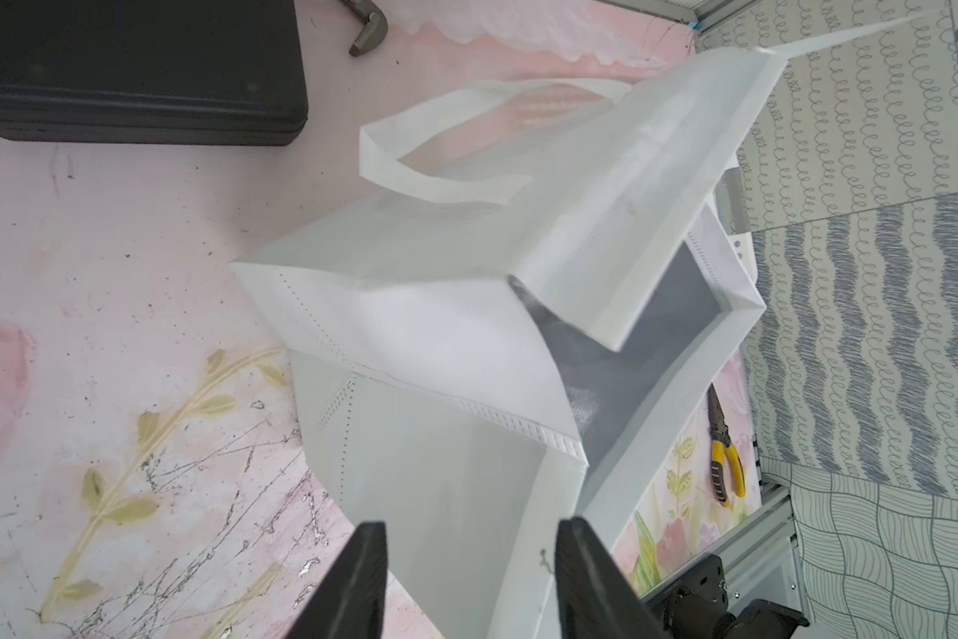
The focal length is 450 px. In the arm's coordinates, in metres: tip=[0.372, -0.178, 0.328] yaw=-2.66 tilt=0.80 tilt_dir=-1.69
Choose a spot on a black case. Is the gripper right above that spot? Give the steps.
Black case: at (132, 42)
Going straight down, the gripper lands at: (276, 416)
Offset right in the image ≈ -0.106 m
Offset up in the image ≈ 0.219 m
Image right, in the arm's axes = (cos(yaw), sin(yaw)) = (cos(-2.66), sin(-2.66)) = (-0.886, -0.463)
Image up, in the arm's axes = (-sin(yaw), cos(yaw)) = (0.463, -0.886)
Move = offset right * image right + offset up * image up = -0.106 * (-0.886, -0.463) + 0.219 * (0.463, -0.886) = (0.195, -0.145) m
Target = tip + move = (0.372, -0.178) + (0.195, -0.145) = (0.567, -0.323) m
Distance to move = sqrt(0.195^2 + (-0.145)^2) = 0.243 m
Lined up (within 0.02 m)? 0.243 >= 0.02, so no
